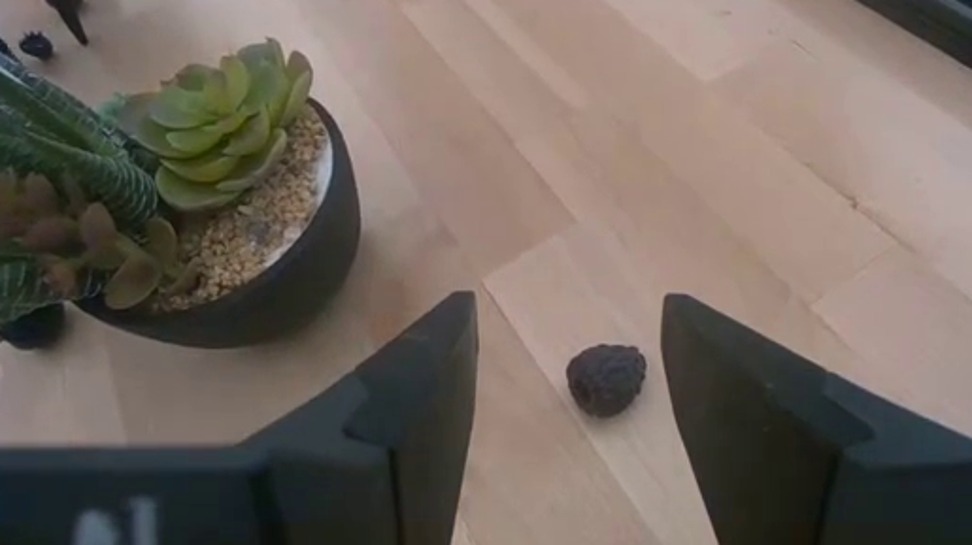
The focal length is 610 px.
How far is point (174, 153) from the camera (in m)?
0.19
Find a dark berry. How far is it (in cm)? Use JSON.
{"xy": [606, 378], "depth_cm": 20.1}
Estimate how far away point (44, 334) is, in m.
0.24
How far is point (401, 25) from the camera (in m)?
0.34
